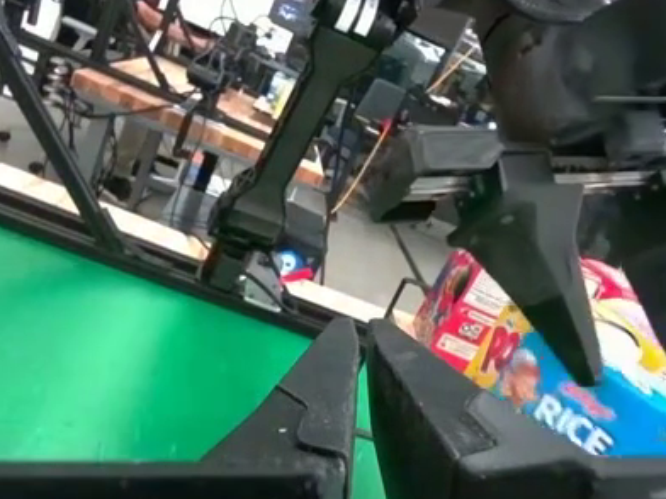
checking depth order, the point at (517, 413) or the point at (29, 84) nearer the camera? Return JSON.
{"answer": "point at (517, 413)"}
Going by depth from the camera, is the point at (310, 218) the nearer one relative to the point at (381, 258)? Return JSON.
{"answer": true}
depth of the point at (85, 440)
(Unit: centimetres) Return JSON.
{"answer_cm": 42.0}
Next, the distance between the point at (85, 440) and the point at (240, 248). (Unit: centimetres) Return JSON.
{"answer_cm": 32.0}
